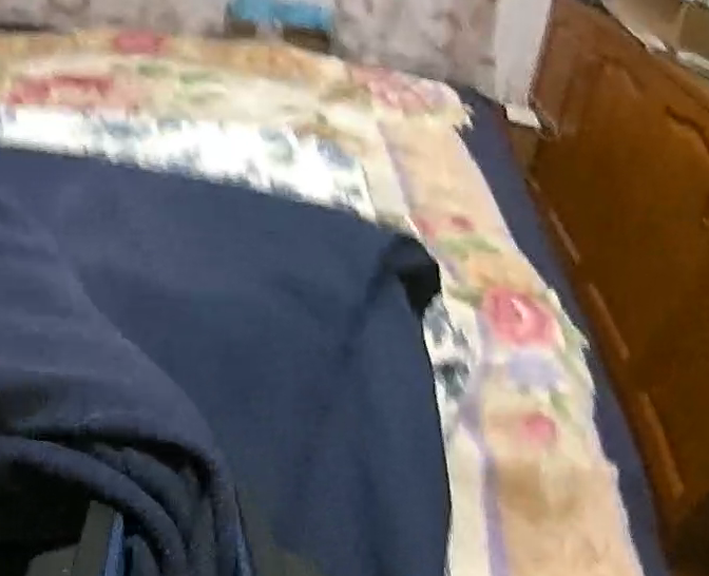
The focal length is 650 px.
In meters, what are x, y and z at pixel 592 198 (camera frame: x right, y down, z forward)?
(0.668, -0.245, 1.708)

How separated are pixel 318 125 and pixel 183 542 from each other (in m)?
1.094

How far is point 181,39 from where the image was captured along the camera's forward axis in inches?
52.73

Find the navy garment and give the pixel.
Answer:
(23, 307)

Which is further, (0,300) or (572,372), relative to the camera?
(572,372)

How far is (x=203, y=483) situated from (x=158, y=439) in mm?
11

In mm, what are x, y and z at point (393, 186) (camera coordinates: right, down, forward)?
(63, -156, 1003)

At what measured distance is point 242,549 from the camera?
0.088 meters

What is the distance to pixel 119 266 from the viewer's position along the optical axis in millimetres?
226

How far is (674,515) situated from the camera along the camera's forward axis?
3.710 feet

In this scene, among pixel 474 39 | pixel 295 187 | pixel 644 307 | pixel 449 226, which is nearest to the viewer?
pixel 295 187

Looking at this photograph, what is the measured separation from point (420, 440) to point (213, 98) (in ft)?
3.425

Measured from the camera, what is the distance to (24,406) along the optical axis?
11.1 cm

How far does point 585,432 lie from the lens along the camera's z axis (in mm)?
659

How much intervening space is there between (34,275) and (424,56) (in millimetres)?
2029

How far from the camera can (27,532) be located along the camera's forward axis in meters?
0.114

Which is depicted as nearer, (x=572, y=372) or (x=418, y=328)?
(x=418, y=328)

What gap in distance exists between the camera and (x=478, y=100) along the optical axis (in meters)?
1.456
